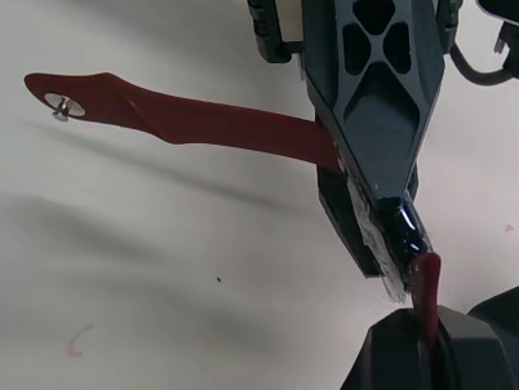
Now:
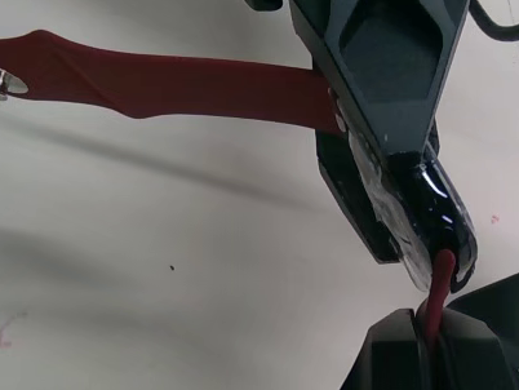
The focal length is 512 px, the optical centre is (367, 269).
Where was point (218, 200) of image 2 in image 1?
[257, 217]
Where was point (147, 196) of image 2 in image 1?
[194, 215]
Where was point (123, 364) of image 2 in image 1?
[181, 370]
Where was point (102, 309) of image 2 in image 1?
[160, 319]
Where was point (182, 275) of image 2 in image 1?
[229, 287]
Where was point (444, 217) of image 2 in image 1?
moved
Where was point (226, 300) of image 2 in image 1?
[269, 309]
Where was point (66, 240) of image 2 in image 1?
[125, 257]
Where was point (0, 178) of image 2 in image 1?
[65, 201]
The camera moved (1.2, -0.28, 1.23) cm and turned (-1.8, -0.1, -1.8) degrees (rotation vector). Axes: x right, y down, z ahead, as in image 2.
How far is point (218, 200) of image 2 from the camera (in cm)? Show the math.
Match in image 1: (257, 217)
Lens distortion: small
Corrected for the turn = (257, 217) rotated by (1.8, 0.1, 1.8) degrees = (259, 197)
Disparity in x = 259 − 218 = 41 px
Pixels from centre = 259 − 367 = -108 px
Depth = (focal length × move right − pixels from centre × move ahead) / disparity = (512 × 1.2 − (-108) × 1.23) / 41 = (614.4 − (-132.84)) / 41 = 747.24 / 41 = 18.2 cm
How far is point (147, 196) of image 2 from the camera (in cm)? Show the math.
Match in image 1: (194, 215)
Lens distortion: small
Corrected for the turn = (194, 215) rotated by (1.8, 0.1, 1.8) degrees = (196, 193)
Disparity in x = 196 − 147 = 49 px
Pixels from centre = 196 − 367 = -171 px
Depth = (focal length × move right − pixels from centre × move ahead) / disparity = (512 × 1.2 − (-171) × 1.23) / 49 = (614.4 − (-210.33)) / 49 = 824.73 / 49 = 16.8 cm
